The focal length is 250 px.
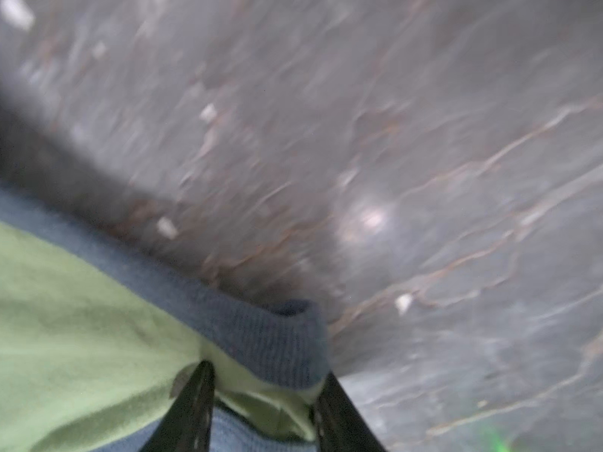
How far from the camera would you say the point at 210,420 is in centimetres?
8.4

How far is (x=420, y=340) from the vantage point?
3.77 inches

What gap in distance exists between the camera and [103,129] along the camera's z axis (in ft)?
0.191

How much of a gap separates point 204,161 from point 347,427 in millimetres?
72

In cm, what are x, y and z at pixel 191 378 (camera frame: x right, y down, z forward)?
(-3.6, 4.6, 7.8)

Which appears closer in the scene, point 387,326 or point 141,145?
point 141,145

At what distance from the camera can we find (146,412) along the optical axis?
9.4 cm

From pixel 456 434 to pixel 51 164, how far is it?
0.174 m

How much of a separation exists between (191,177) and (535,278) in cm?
10.8

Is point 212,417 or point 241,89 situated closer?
point 241,89

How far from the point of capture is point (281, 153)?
0.218 feet

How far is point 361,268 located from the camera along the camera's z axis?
8.2 cm

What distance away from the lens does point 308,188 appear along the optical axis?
0.071m

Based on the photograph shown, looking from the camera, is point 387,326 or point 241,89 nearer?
point 241,89

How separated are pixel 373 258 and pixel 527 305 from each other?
0.055 meters

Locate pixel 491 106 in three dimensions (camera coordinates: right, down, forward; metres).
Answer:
(0.046, -0.027, 0.069)

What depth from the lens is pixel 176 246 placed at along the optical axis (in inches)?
2.84
